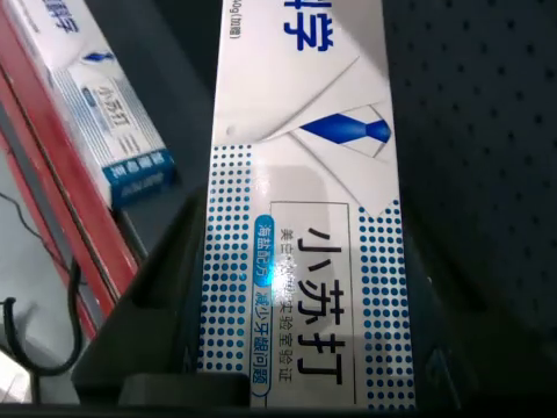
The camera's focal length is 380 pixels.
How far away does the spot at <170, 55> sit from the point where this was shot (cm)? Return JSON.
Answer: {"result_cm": 39.6}
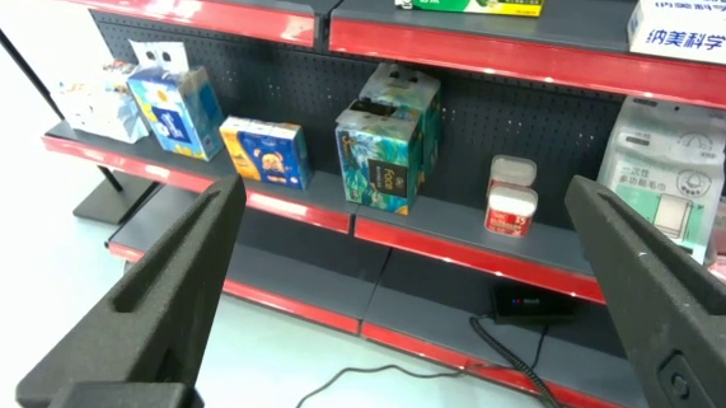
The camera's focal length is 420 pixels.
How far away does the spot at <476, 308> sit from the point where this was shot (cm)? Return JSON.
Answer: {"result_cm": 102.9}
